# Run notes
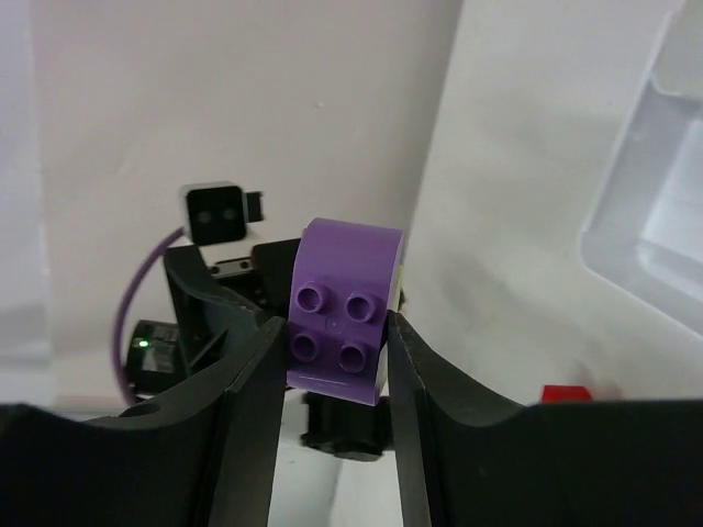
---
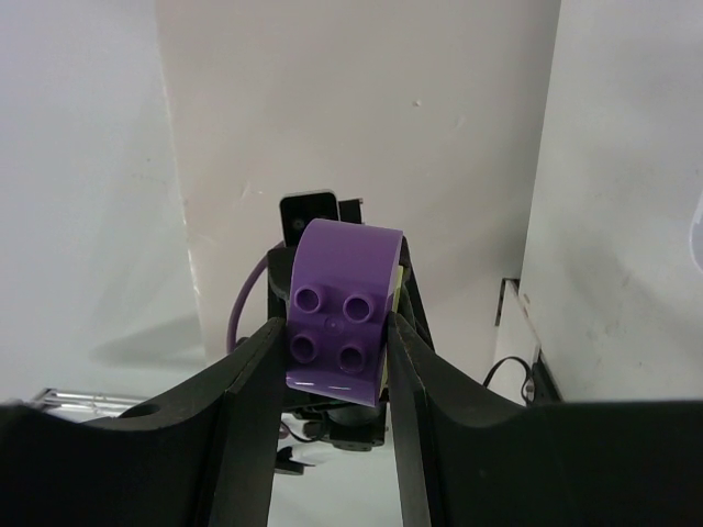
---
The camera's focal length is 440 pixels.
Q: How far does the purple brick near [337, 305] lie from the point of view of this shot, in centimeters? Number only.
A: 13.5
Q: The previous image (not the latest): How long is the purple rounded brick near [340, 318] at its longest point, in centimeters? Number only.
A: 5.7
